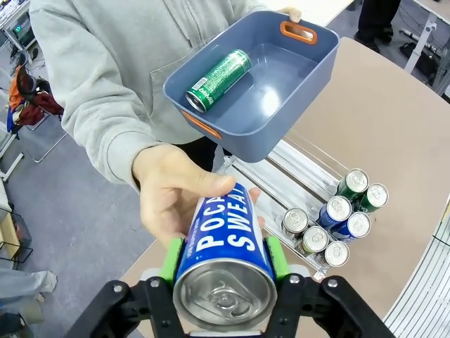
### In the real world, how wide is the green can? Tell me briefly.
My estimate is 5 cm.

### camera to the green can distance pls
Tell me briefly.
It's about 43 cm away.

